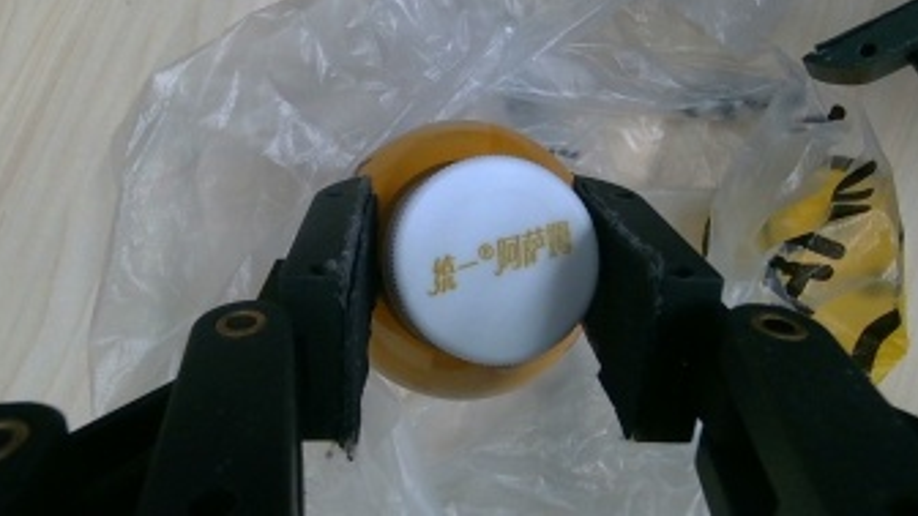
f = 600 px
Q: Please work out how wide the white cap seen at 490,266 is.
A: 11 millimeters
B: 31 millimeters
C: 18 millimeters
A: B
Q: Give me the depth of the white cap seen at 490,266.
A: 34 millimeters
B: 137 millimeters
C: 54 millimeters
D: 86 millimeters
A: D
